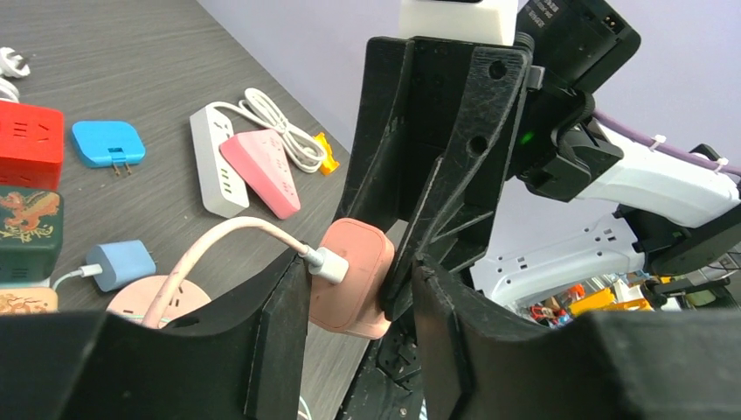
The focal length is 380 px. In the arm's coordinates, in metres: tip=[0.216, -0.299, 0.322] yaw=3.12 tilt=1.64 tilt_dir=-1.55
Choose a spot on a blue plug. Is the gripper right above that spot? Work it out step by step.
Blue plug: pixel (109, 144)
Going straight down, the gripper lands at: (362, 257)
Gap right in the picture ~ -0.157 m
Gap up in the picture ~ 0.267 m
Picture right, in the arm's axes = (cos(yaw), sin(yaw)) = (cos(3.12), sin(3.12)) = (-1.000, 0.022)
Picture up, in the arm's axes = (-sin(yaw), cos(yaw)) = (-0.022, -1.000)
Move = gap right * picture right + gap up * picture up = -0.157 * (-1.000, 0.022) + 0.267 * (-0.022, -1.000) = (0.151, -0.270) m
Goal = tip + move = (0.216, -0.299) + (0.151, -0.270) = (0.367, -0.569) m
Distance to move = sqrt(0.151**2 + (-0.270)**2) = 0.309 m
Lined up (within 0.02 m)? 0.309 >= 0.02, so no
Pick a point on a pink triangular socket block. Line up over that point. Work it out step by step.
Pink triangular socket block: pixel (253, 152)
Going straight down, the gripper lands at: (362, 257)
Gap right in the picture ~ -0.010 m
Gap up in the picture ~ 0.325 m
Picture right, in the arm's axes = (cos(yaw), sin(yaw)) = (cos(3.12), sin(3.12)) = (-1.000, 0.022)
Picture up, in the arm's axes = (-sin(yaw), cos(yaw)) = (-0.022, -1.000)
Move = gap right * picture right + gap up * picture up = -0.010 * (-1.000, 0.022) + 0.325 * (-0.022, -1.000) = (0.003, -0.325) m
Goal = tip + move = (0.216, -0.299) + (0.003, -0.325) = (0.219, -0.624) m
Distance to move = sqrt(0.003**2 + (-0.325)**2) = 0.325 m
Lined up before moving (within 0.02 m)? 0.325 >= 0.02, so no
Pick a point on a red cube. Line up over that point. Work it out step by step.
Red cube: pixel (31, 124)
Going straight down, the gripper lands at: (362, 257)
Gap right in the picture ~ -0.193 m
Gap up in the picture ~ 0.185 m
Picture right, in the arm's axes = (cos(yaw), sin(yaw)) = (cos(3.12), sin(3.12)) = (-1.000, 0.022)
Picture up, in the arm's axes = (-sin(yaw), cos(yaw)) = (-0.022, -1.000)
Move = gap right * picture right + gap up * picture up = -0.193 * (-1.000, 0.022) + 0.185 * (-0.022, -1.000) = (0.189, -0.189) m
Goal = tip + move = (0.216, -0.299) + (0.189, -0.189) = (0.405, -0.488) m
Distance to move = sqrt(0.189**2 + (-0.189)**2) = 0.267 m
Lined up before moving (within 0.02 m)? 0.267 >= 0.02, so no
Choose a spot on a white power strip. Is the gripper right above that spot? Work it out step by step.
White power strip: pixel (225, 197)
Going straight down, the gripper lands at: (362, 257)
Gap right in the picture ~ -0.021 m
Gap up in the picture ~ 0.245 m
Picture right, in the arm's axes = (cos(yaw), sin(yaw)) = (cos(3.12), sin(3.12)) = (-1.000, 0.022)
Picture up, in the arm's axes = (-sin(yaw), cos(yaw)) = (-0.022, -1.000)
Move = gap right * picture right + gap up * picture up = -0.021 * (-1.000, 0.022) + 0.245 * (-0.022, -1.000) = (0.016, -0.245) m
Goal = tip + move = (0.216, -0.299) + (0.016, -0.245) = (0.232, -0.544) m
Distance to move = sqrt(0.016**2 + (-0.245)**2) = 0.246 m
Lined up (within 0.02 m)? 0.246 >= 0.02, so no
